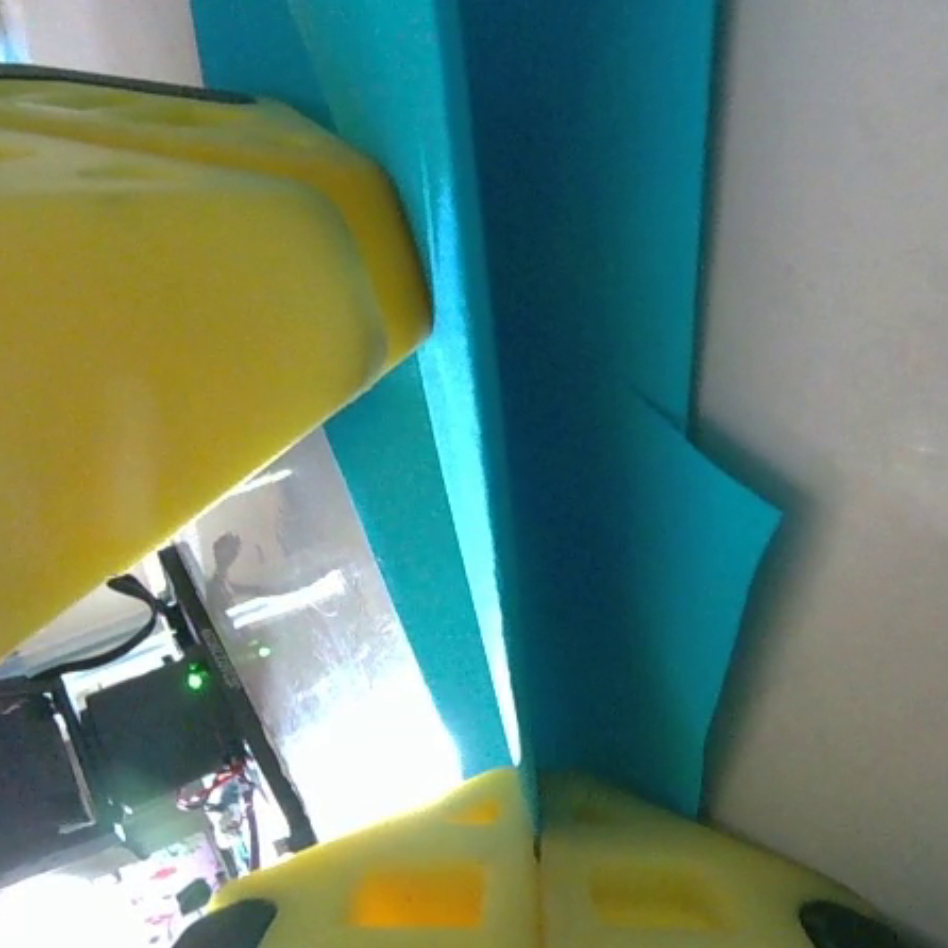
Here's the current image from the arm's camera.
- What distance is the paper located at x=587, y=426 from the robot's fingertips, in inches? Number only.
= 1.9
